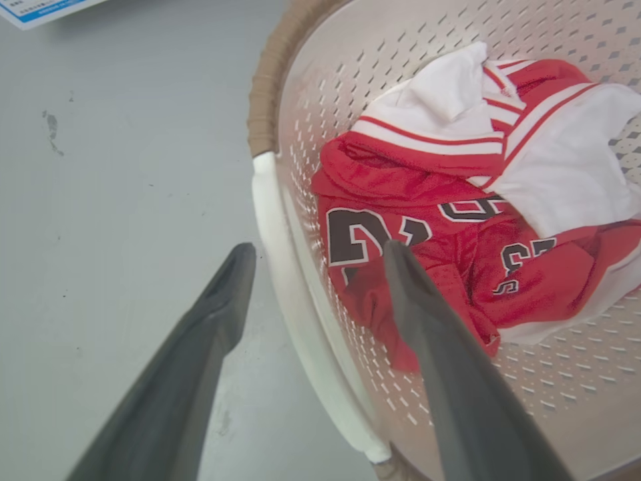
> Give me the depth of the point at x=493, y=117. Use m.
0.218
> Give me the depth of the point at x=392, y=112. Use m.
0.228
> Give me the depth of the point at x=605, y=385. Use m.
0.179
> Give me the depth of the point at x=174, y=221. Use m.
0.282
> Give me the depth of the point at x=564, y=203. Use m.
0.221
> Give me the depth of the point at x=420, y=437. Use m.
0.166
